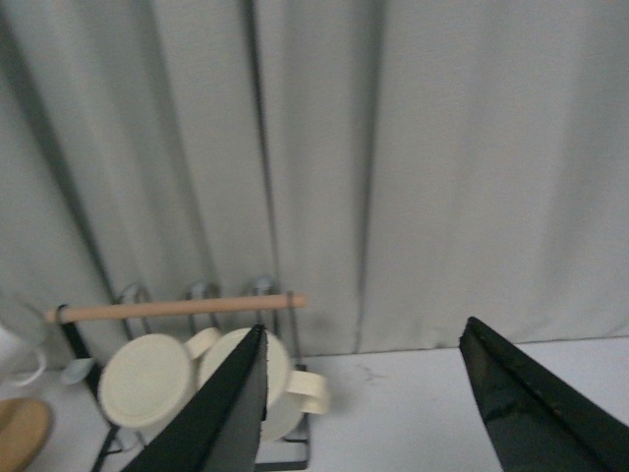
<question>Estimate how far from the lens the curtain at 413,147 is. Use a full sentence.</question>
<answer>The depth of the curtain at 413,147 is 34 centimeters.</answer>
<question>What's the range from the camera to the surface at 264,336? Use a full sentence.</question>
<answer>Looking through the camera, the surface at 264,336 is about 10 centimeters away.</answer>
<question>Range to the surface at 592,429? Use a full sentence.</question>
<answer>The depth of the surface at 592,429 is 6 centimeters.</answer>
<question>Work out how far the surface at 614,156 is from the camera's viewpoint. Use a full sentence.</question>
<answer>The surface at 614,156 lies at roughly 35 centimeters from the camera.</answer>
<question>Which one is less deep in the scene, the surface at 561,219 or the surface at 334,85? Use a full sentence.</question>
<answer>Between the surface at 561,219 and the surface at 334,85, the one more in the foreground is the surface at 334,85.</answer>
